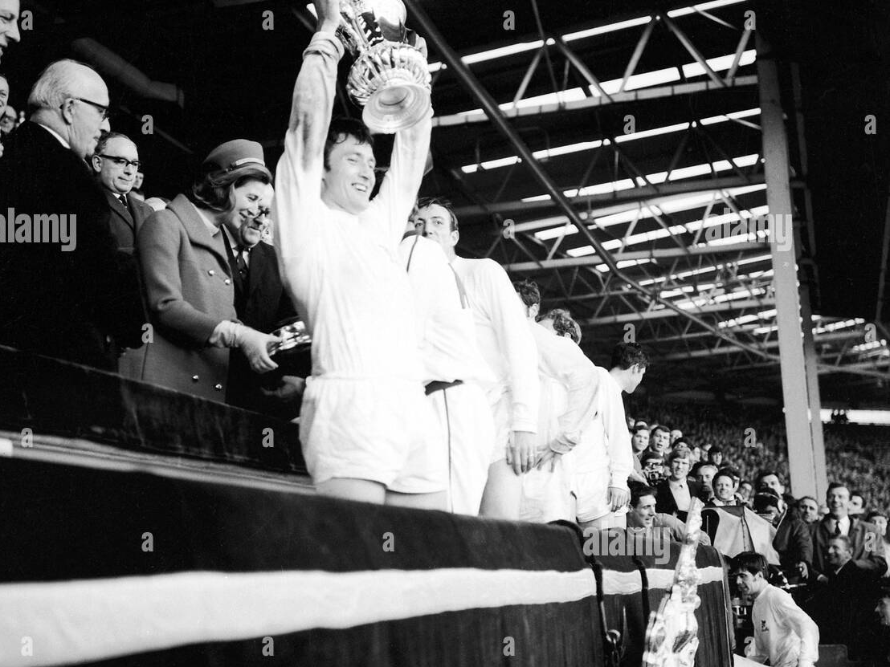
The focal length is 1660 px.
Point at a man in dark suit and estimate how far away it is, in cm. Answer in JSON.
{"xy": [59, 233], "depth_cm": 463.3}
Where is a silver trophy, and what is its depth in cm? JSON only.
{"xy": [383, 59], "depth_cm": 486.0}
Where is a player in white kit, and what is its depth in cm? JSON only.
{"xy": [354, 293], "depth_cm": 448.0}
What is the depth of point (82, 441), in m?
3.748
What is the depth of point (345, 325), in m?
4.439
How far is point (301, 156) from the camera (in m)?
4.407
